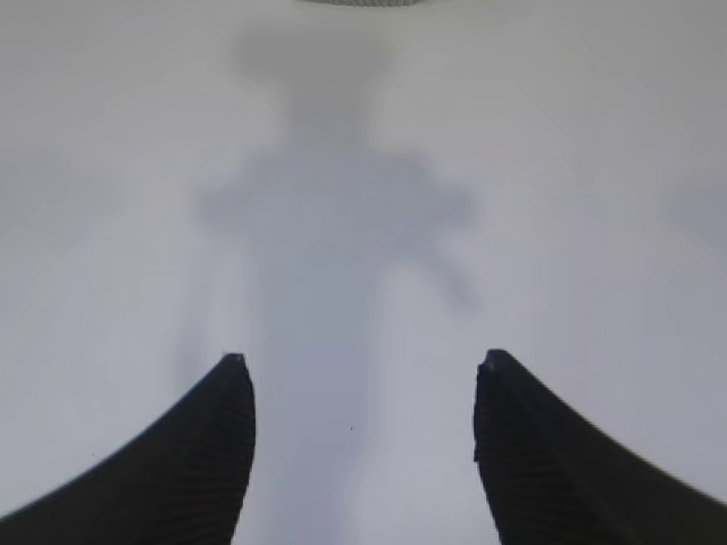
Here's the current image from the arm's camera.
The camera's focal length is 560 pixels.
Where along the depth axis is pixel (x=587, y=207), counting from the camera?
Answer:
Around 34.2 cm.
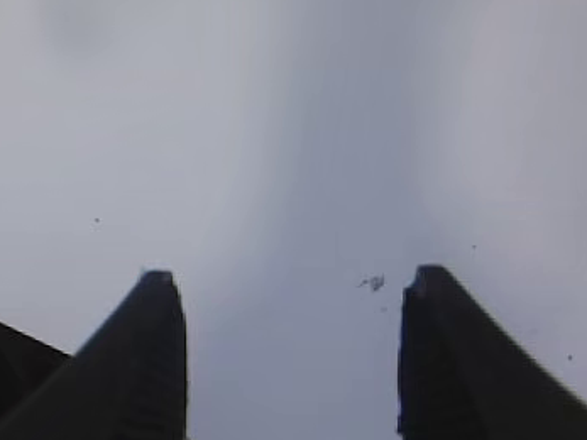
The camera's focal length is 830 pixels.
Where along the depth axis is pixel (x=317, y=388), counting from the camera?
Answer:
Around 29.4 cm.
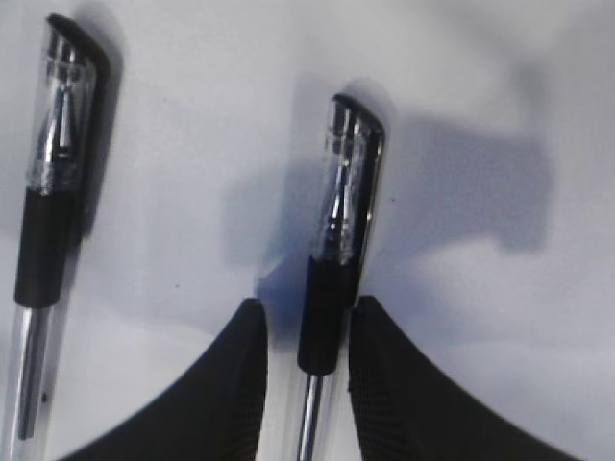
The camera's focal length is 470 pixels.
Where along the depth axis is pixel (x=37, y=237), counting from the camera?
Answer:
Around 11.2 cm.
